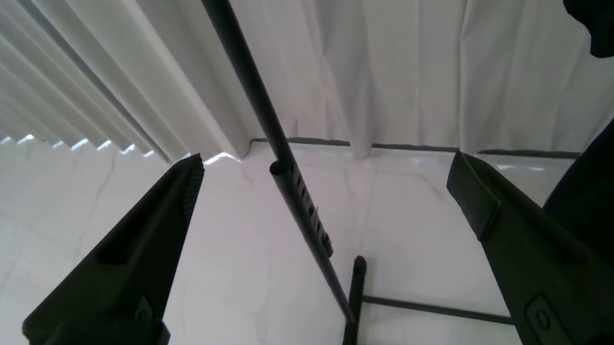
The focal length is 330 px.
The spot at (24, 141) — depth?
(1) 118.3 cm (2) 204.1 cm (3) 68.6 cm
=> (2) 204.1 cm
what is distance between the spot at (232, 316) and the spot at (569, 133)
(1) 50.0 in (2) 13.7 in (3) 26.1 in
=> (1) 50.0 in
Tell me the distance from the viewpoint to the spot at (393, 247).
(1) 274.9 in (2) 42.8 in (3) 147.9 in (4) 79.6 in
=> (2) 42.8 in
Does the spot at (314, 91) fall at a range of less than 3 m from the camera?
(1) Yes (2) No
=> (1) Yes
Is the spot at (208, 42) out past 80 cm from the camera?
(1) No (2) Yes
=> (2) Yes
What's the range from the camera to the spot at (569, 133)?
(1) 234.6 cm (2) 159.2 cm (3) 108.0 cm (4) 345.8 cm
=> (3) 108.0 cm
